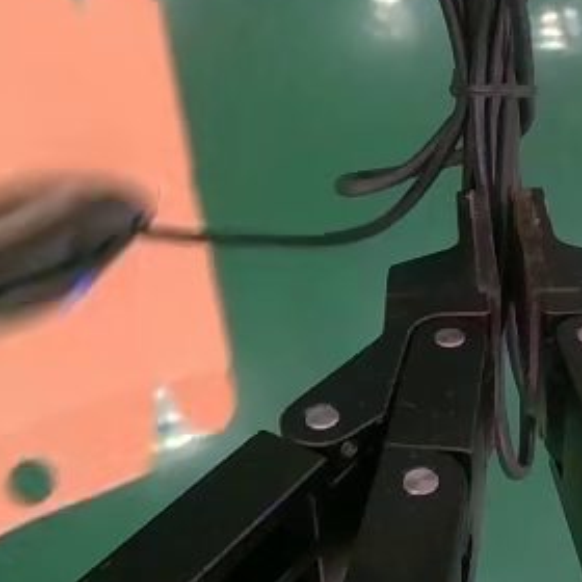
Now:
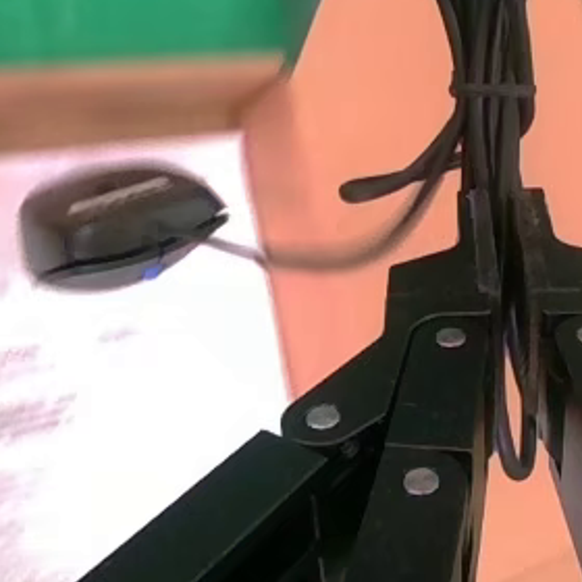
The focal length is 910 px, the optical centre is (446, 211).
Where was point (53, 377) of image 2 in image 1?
out of view
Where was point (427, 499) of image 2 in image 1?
on the gripper
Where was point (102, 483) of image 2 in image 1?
out of view
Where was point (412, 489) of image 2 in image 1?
on the gripper
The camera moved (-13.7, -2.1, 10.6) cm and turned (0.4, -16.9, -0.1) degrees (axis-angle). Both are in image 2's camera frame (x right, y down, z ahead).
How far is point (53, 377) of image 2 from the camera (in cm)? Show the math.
In image 1: out of view, so can't triangulate
Depth ≈ 34.5 cm
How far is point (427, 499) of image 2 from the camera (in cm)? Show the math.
In image 1: it moves with the camera, so can't triangulate
Depth ≈ 8.8 cm
